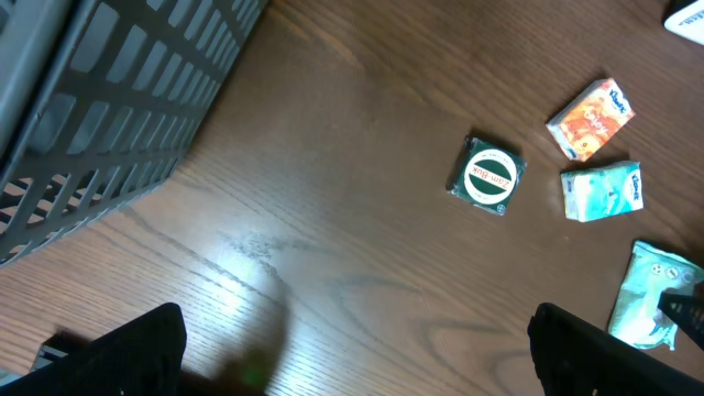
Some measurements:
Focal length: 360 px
> How far does point <624, 259> lie from the point of view of this shot?
A. 61.0 cm B. 41.6 cm C. 28.4 cm
B.
> What's the z-distance of point <420, 144> from the camera?
A. 37.9 cm B. 53.8 cm
A.
> distance camera point <385, 189>
A. 71.2 cm B. 38.2 cm
B.
> Between point <100, 305> and point <95, 248>, what's the distance?
A. 1.0 cm B. 3.4 cm C. 1.8 cm D. 6.2 cm
D.
> Camera distance of point <540, 119>?
A. 172.8 cm B. 38.6 cm C. 81.7 cm
B.
> does point <224, 221> sit further than 20 cm away from the lens
A. No B. Yes
B.
